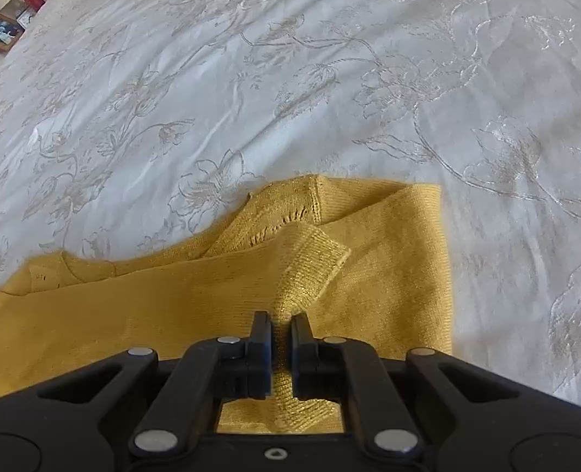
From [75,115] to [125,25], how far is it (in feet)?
0.67

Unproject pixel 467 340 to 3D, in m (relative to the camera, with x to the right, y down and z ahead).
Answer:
(0.084, 0.049, 0.176)

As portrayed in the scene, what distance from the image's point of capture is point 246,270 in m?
0.23

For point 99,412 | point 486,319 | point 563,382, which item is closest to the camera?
point 99,412

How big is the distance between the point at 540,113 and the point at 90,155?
0.41m

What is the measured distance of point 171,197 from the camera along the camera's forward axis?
30.0 cm

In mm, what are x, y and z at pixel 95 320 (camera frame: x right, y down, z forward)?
(-147, 64, 278)

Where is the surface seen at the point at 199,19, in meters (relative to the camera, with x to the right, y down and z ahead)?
(-0.111, -0.266, 0.442)

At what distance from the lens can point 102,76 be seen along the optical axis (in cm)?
49.3

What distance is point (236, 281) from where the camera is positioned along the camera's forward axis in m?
0.23

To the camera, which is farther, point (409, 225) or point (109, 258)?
point (109, 258)

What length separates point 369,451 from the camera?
2.16 inches

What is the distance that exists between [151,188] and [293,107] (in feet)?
0.43

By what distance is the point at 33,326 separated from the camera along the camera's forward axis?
0.31 m

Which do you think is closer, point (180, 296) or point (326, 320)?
point (326, 320)

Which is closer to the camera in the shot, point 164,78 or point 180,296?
point 180,296

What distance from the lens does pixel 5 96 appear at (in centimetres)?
69.6

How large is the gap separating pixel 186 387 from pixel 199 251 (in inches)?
7.66

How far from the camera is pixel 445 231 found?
20.4cm

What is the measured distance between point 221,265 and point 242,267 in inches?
0.68

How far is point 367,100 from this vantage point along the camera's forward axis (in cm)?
26.3

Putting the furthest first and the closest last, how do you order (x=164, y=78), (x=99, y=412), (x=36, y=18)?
(x=36, y=18), (x=164, y=78), (x=99, y=412)

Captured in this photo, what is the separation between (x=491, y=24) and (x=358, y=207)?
0.606 feet
